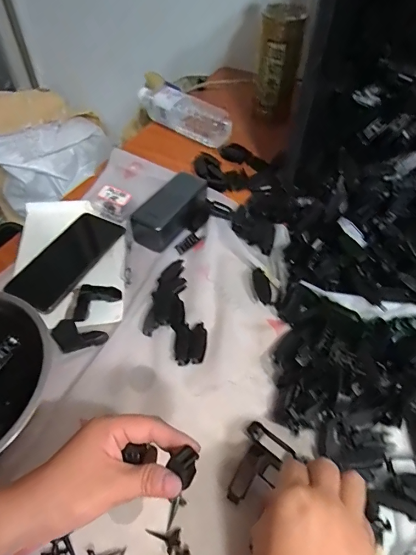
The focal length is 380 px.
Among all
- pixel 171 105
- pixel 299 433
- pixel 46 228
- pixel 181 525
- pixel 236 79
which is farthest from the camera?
pixel 236 79

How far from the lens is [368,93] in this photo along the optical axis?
586mm

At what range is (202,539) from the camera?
336 millimetres

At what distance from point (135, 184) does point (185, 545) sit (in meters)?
0.498

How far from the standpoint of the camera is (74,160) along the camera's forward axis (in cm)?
112.1

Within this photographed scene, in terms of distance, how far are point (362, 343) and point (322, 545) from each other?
0.713 ft

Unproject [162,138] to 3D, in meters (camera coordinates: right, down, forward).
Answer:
(-0.087, -0.267, 0.730)

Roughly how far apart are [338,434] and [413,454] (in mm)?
76

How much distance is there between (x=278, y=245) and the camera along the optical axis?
540 millimetres

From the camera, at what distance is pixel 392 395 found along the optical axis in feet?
1.307

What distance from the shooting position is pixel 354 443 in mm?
374

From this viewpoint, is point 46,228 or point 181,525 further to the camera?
point 46,228

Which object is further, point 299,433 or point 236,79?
point 236,79

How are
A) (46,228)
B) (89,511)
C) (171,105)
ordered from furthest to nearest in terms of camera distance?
(171,105)
(46,228)
(89,511)

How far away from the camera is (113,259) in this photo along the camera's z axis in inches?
20.55

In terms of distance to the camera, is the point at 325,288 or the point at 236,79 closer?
the point at 325,288

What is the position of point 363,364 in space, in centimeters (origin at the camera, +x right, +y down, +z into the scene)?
(16.7, 9.3, 40.7)

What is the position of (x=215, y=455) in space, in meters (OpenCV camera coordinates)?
(0.007, 0.177, 0.377)

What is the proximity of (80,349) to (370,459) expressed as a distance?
1.083 ft

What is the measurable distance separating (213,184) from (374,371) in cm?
36.7

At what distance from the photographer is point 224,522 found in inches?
13.47

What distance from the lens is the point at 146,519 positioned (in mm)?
344

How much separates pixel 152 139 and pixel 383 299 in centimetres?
51.2
